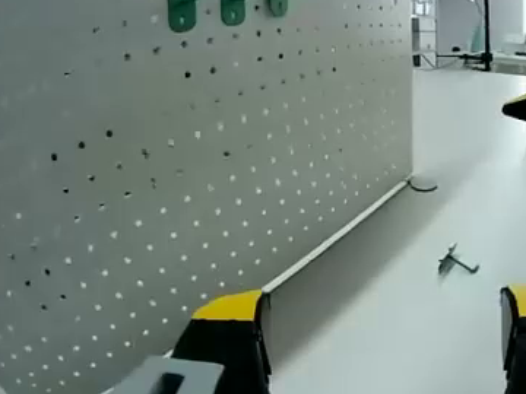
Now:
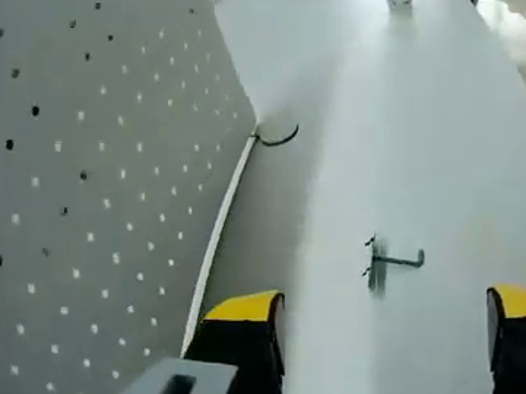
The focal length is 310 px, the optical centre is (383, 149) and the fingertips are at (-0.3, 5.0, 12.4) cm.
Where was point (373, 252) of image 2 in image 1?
[449, 252]
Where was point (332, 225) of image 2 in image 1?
[432, 239]
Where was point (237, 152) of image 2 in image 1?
[390, 185]
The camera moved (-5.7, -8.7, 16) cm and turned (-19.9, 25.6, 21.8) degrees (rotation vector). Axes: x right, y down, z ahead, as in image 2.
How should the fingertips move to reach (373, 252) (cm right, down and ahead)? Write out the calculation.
Match in image 1: (449, 252)
Lens distortion: small
With the camera's turn undone = (449, 252) rotated by (19.9, -25.6, -21.8) degrees = (322, 137)
Parallax in y = 137 - 252 = -115 px
Pixels from centre = 137 - 149 = -12 px
Depth = (focal length * move down - pixels from centre * move ahead) / parallax = (310 * (-8.7) - (-12) * 16) / (-115) = (-2697 - (-192)) / (-115) = -2505 / (-115) = 21.8 cm
Right of the camera ≈ -0.7 cm
Down from the camera ≈ 7.6 cm
From the fingertips = (right, down, depth) - fingertips = (-0.7, 7.6, 21.8) - (-0.3, 5.0, 12.4) = (-0.4, 2.6, 9.4) cm
Between the fingers? no
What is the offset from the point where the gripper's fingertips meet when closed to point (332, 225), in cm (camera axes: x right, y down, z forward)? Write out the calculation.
Match in image 1: (432, 239)
Lens distortion: small
With the camera's turn undone = (432, 239) rotated by (19.9, -25.6, -21.8) degrees = (303, 133)
Parallax in y = 133 - 225 = -92 px
Pixels from centre = 133 - 149 = -16 px
Depth = (focal length * move down - pixels from centre * move ahead) / parallax = (310 * (-8.7) - (-16) * 16) / (-92) = (-2697 - (-256)) / (-92) = -2441 / (-92) = 26.5 cm
Right of the camera ≈ -4.5 cm
Down from the camera ≈ 6.7 cm
From the fingertips = (right, down, depth) - fingertips = (-4.5, 6.7, 26.5) - (-0.3, 5.0, 12.4) = (-4.2, 1.7, 14.1) cm
Between the fingers? no
